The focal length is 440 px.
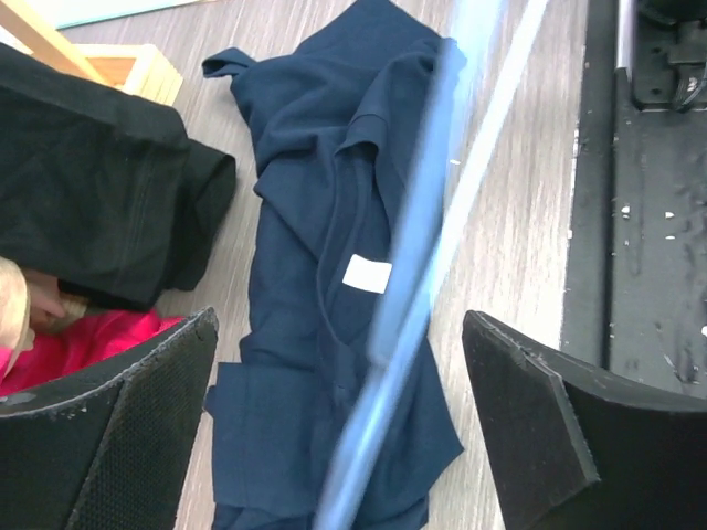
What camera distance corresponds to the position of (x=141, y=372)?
0.303 feet

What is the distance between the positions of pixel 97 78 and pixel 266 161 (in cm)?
30.6

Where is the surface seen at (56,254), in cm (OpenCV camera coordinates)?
(-16.6, -0.7, 24.0)

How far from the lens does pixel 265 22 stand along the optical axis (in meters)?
0.498

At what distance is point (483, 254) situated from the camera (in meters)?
0.348

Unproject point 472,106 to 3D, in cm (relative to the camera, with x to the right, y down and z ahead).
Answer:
(10.6, -14.5, 39.0)

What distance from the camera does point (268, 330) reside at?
327 mm

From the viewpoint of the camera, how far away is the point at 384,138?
0.314 metres

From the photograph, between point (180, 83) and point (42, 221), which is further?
point (180, 83)

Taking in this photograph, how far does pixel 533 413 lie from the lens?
0.301 ft

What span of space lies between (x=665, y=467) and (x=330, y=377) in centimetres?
22.7

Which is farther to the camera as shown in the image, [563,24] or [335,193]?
[563,24]

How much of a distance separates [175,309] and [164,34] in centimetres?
36.4

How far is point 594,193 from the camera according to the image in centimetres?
34.3

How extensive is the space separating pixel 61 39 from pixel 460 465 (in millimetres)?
578

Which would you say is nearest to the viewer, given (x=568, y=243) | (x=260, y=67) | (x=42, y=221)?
(x=42, y=221)

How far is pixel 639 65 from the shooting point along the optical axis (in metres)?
0.352

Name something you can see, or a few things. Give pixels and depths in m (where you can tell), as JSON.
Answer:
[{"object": "shirt", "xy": [310, 188], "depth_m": 0.333}, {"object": "blurred hanger", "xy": [420, 254]}]
